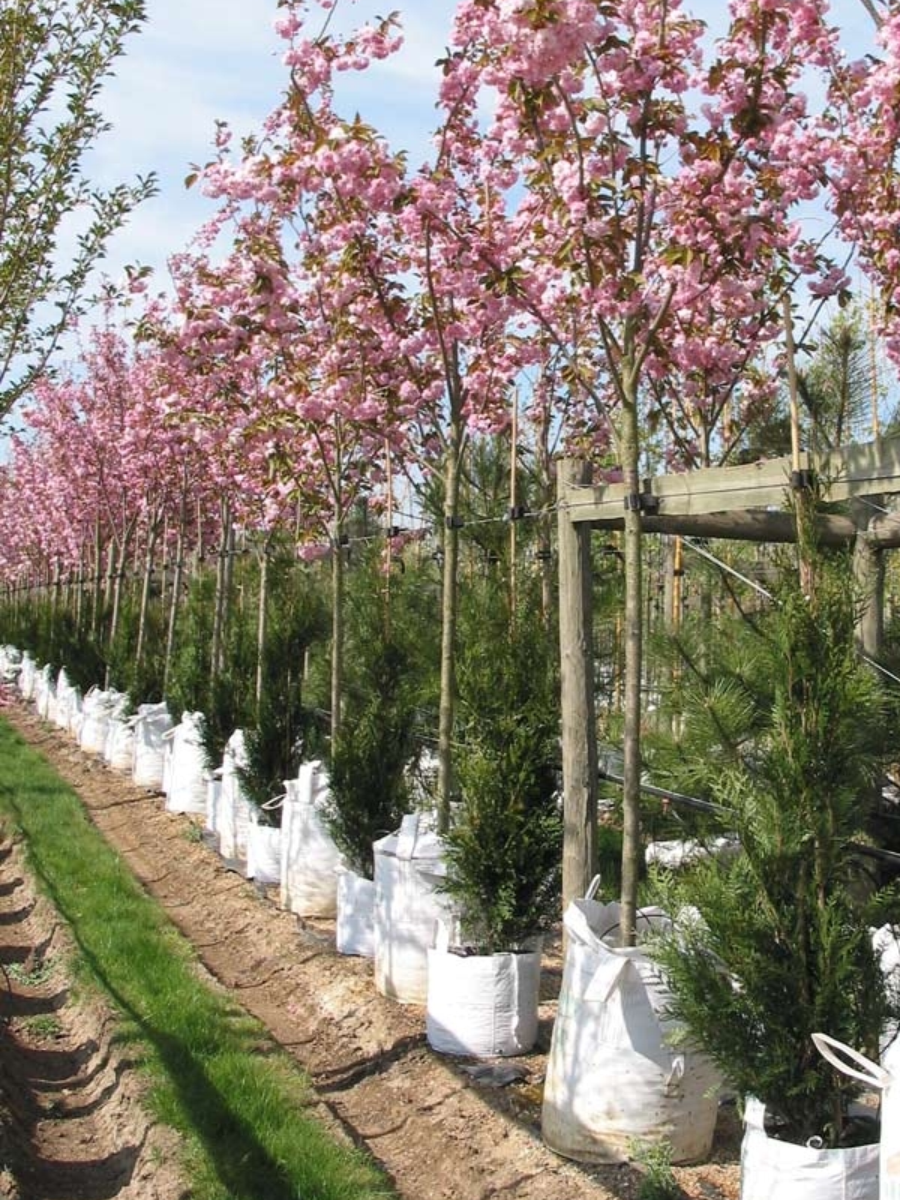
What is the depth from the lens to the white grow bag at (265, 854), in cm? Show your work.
Edges: (265, 824), (263, 886)
Real size across the line of sight ≈ 36.5 cm
Size in pixels = √((265 − 263)² + (886 − 824)²) = 62 px
Focal length ≈ 1450 px
Depth = focal length × real size ÷ size in pixels = 1450 × 36.5 ÷ 62 = 853.6 cm
